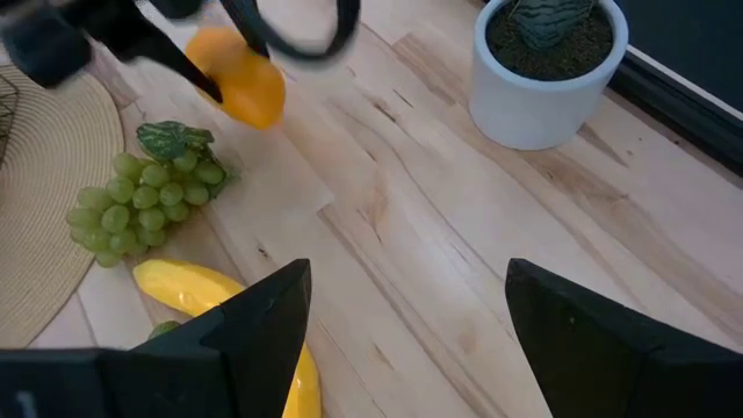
Question: In this wrist photo, which way must the yellow banana be shifted sideways to sit at the horizontal centre?
A. left
B. right
Answer: B

Question: Would a rightward motion of the gripper carry it away from the orange-yellow fruit at 244,73?
A. Yes
B. No
Answer: A

Question: To land on the orange-yellow fruit at 244,73, should the yellow banana move up or down on screen?
A. up
B. down
Answer: A

Question: Does a forward translation of 28 cm carry the gripper's fingertips past the point level with the yellow banana?
A. No
B. Yes
Answer: B

